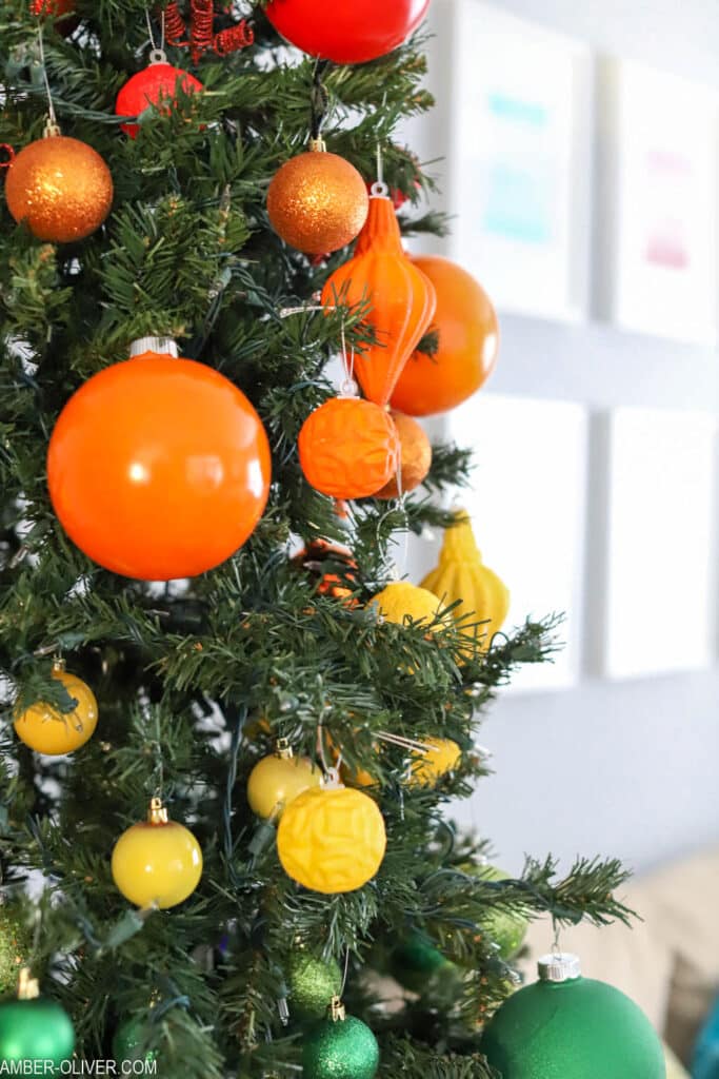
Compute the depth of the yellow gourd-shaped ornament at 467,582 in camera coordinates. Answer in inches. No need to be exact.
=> roughly 41 inches
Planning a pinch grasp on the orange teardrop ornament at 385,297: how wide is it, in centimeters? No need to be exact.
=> roughly 7 centimeters
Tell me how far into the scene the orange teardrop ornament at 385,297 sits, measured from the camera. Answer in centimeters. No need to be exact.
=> roughly 93 centimeters
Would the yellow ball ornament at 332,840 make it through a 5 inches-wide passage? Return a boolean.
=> true
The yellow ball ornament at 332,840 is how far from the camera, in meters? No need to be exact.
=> roughly 0.80 meters
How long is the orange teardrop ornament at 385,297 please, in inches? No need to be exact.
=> roughly 5 inches
